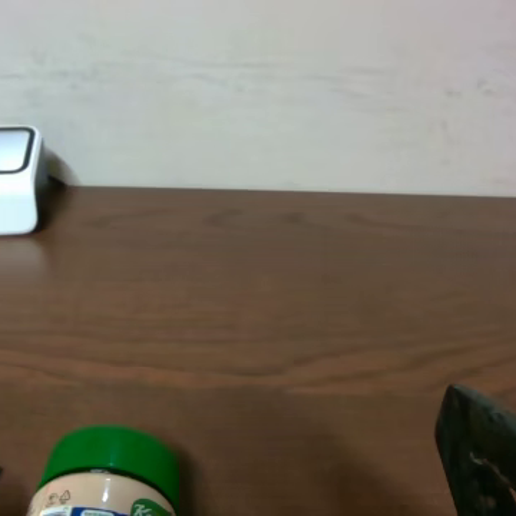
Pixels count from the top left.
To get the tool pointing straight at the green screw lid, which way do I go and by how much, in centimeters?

left: 3.7 cm and down: 9.2 cm

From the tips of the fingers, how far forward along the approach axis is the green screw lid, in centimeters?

about 7.9 cm

